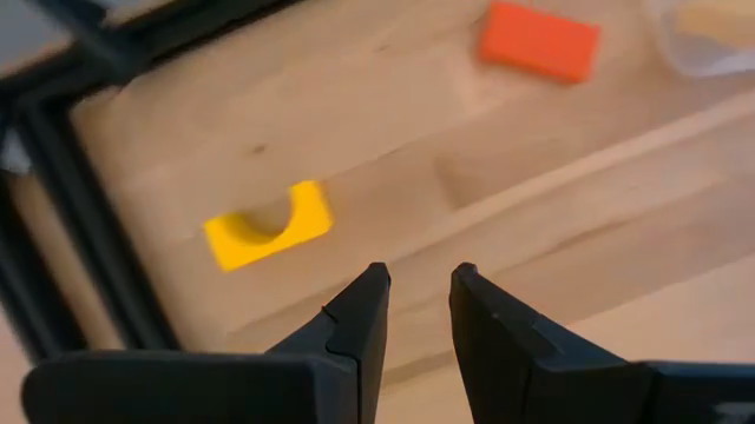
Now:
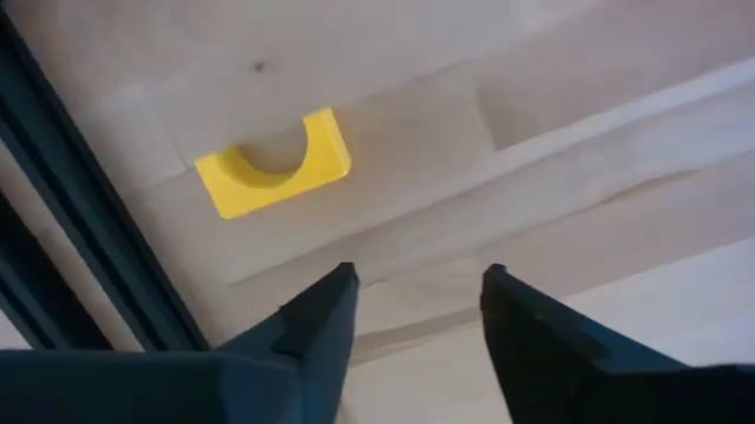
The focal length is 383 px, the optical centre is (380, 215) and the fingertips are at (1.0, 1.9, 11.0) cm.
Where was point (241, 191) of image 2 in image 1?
[240, 247]
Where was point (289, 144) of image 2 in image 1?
[278, 211]
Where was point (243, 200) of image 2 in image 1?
[242, 254]
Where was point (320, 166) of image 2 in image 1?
[304, 225]
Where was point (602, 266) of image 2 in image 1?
[559, 308]
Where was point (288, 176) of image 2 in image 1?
[279, 234]
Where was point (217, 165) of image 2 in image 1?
[221, 226]
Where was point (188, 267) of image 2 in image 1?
[192, 321]
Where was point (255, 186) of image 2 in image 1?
[251, 244]
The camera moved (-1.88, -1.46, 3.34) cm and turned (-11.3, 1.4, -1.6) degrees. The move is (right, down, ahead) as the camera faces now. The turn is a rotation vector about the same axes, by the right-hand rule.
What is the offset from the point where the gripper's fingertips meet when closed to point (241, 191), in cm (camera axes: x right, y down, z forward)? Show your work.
Same point in image 1: (240, 247)
Lens distortion: small
With the camera's turn undone = (240, 247) rotated by (11.3, -1.4, 1.6) degrees = (229, 167)
Parallax in y = 167 - 191 = -24 px
Pixels from centre = 167 - 215 = -48 px
Depth = (focal length * move down - pixels from centre * move ahead) / parallax = (383 * (-1.46) - (-48) * 3.34) / (-24) = (-559.18 - (-160.32)) / (-24) = -398.86 / (-24) = 16.6 cm
Right of the camera = (x - centre x) * depth / focal length = (241 - 380) * 16.6 / 383 = -6.0 cm
Down from the camera = (y - centre y) * depth / focal length = (191 - 215) * 16.6 / 383 = -1.0 cm
Offset = (right, down, depth) - fingertips = (-6.0, -1.0, 16.6) - (1.0, 1.9, 11.0) = (-7.0, -2.9, 5.6) cm
Between the fingers? no
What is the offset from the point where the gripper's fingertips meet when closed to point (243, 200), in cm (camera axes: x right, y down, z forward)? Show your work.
Same point in image 1: (242, 254)
Lens distortion: small
With the camera's turn undone = (242, 254) rotated by (11.3, -1.4, 1.6) degrees = (231, 174)
Parallax in y = 174 - 200 = -26 px
Pixels from centre = 174 - 215 = -41 px
Depth = (focal length * move down - pixels from centre * move ahead) / parallax = (383 * (-1.46) - (-41) * 3.34) / (-26) = (-559.18 - (-136.94)) / (-26) = -422.24 / (-26) = 16.2 cm
Right of the camera = (x - centre x) * depth / focal length = (243 - 380) * 16.2 / 383 = -5.8 cm
Down from the camera = (y - centre y) * depth / focal length = (200 - 215) * 16.2 / 383 = -0.6 cm
Offset = (right, down, depth) - fingertips = (-5.8, -0.6, 16.2) - (1.0, 1.9, 11.0) = (-6.8, -2.5, 5.2) cm
Between the fingers? no
